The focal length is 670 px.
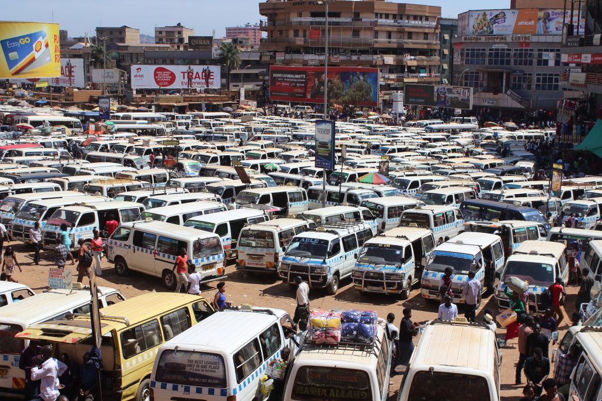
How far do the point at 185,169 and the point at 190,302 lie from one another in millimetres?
21725

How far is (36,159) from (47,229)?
1540 centimetres

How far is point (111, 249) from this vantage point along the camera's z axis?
60.3ft

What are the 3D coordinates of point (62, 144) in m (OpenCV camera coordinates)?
(-14.55, -3.39, 40.66)

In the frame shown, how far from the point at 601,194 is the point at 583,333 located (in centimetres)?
1884

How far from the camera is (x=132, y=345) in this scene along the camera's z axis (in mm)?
9875

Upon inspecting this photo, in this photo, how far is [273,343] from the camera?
1005 centimetres

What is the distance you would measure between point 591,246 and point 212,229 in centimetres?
1010

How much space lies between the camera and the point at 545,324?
1221 cm

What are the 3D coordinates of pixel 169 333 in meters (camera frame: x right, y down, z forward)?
(-2.10, 2.12, 10.63)

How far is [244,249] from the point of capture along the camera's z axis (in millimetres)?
18406

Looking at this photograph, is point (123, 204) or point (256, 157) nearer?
point (123, 204)

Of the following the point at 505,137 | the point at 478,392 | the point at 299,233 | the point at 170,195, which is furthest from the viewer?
the point at 505,137

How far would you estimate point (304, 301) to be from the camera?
1420 cm

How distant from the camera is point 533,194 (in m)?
26.5

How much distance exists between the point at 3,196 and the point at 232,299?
11451 mm

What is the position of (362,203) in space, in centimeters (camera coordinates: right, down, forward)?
(218, 11, 2364)

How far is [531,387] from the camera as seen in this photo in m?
9.09

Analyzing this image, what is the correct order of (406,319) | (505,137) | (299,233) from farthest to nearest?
(505,137) → (299,233) → (406,319)

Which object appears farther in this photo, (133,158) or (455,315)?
(133,158)

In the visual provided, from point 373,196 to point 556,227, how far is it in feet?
24.2

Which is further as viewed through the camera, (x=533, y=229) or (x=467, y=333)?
(x=533, y=229)

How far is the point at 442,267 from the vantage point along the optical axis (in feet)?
53.5
